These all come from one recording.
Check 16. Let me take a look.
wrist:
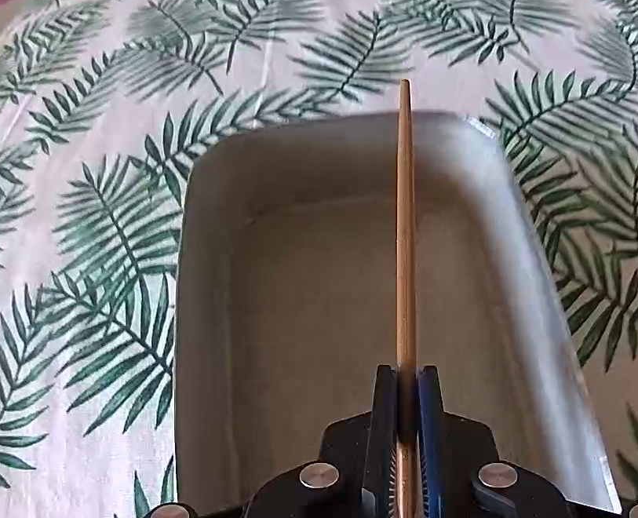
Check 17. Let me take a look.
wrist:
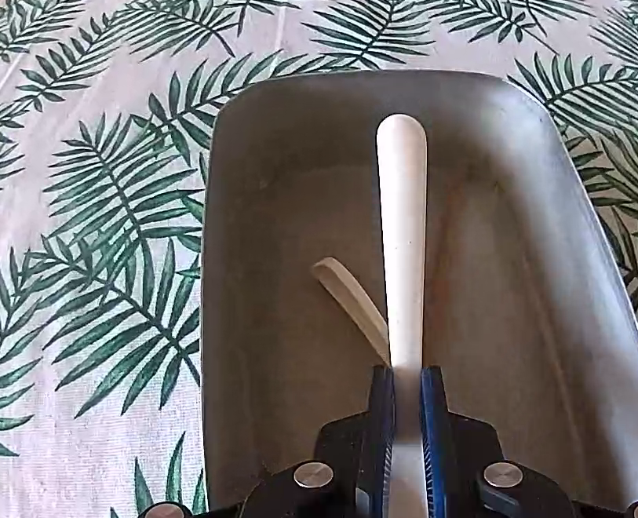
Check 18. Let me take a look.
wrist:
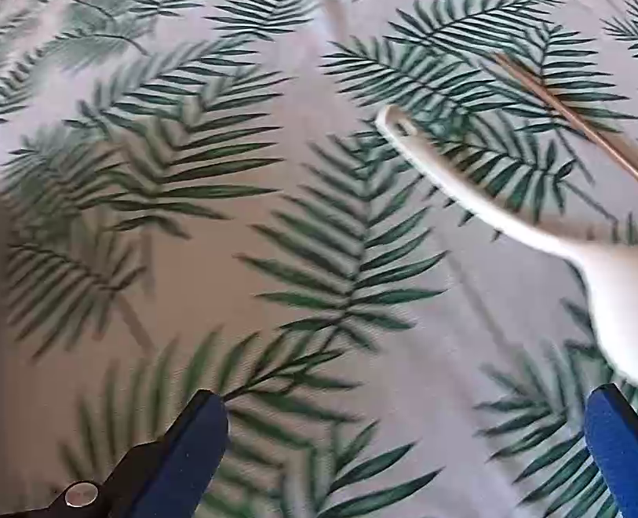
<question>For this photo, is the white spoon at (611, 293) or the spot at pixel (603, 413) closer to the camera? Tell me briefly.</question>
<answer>The spot at pixel (603, 413), it seems.</answer>
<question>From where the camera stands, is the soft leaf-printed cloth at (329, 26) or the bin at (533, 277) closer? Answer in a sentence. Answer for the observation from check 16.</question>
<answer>It looks like the bin is nearer.</answer>
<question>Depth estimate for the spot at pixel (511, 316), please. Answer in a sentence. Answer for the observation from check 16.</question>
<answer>Its depth is about 19.0 cm.</answer>
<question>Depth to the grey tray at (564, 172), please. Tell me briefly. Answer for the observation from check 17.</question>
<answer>Approximately 14.8 cm.</answer>
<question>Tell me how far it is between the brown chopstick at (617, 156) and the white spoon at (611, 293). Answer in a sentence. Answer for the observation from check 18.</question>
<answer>They're about 9.7 cm apart.</answer>
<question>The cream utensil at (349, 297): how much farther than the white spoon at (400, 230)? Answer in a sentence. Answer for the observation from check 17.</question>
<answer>My estimate is 4.2 cm.</answer>
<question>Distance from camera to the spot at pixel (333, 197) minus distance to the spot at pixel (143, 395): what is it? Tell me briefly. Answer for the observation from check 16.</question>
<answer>Roughly 3.2 cm.</answer>
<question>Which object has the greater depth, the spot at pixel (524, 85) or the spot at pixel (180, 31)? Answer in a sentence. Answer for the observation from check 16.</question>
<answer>The more distant is the spot at pixel (180, 31).</answer>
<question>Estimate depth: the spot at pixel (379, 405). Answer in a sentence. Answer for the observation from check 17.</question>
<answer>The spot at pixel (379, 405) sits about 10.2 cm away.</answer>
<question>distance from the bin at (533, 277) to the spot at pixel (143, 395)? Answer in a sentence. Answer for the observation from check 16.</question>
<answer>It comes to 16.2 cm.</answer>
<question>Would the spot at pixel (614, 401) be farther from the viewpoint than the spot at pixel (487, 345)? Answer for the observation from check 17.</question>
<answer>no</answer>
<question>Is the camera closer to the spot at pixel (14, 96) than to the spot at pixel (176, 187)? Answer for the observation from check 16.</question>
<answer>no</answer>
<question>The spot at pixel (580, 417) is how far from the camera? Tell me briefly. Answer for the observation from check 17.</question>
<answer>Somewhere near 14.9 cm.</answer>
